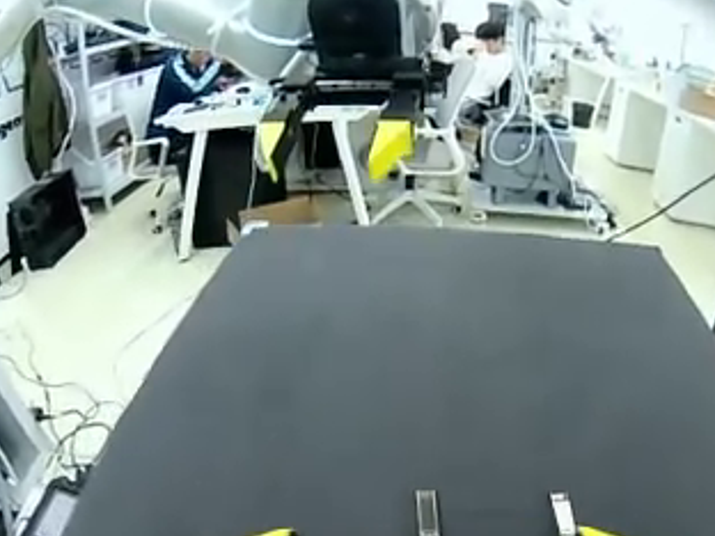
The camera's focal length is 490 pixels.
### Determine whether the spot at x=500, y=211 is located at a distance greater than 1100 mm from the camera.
Yes

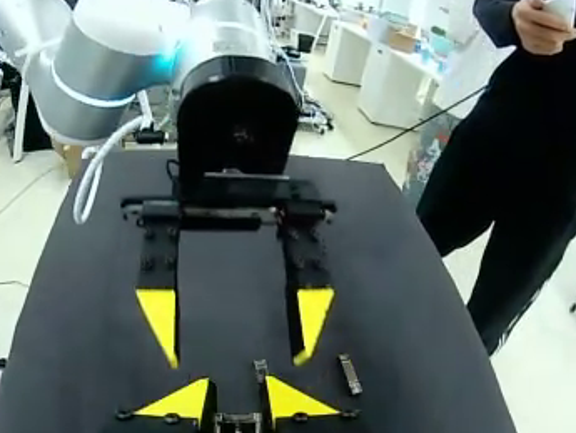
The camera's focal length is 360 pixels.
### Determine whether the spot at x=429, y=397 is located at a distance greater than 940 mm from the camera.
No

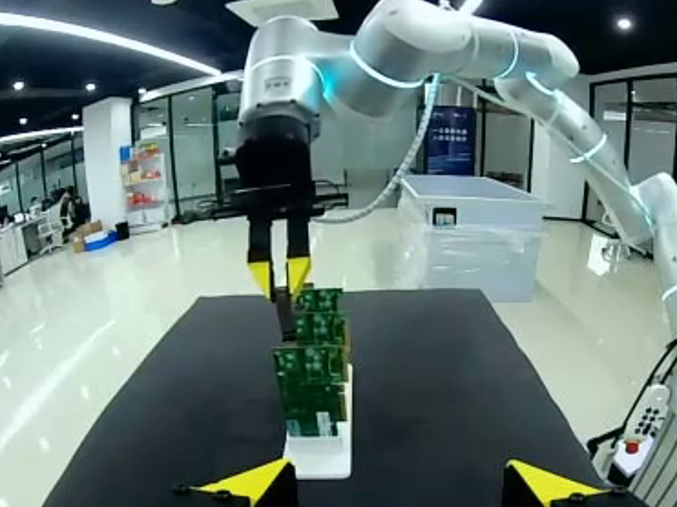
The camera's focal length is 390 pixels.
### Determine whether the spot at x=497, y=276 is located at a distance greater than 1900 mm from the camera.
Yes

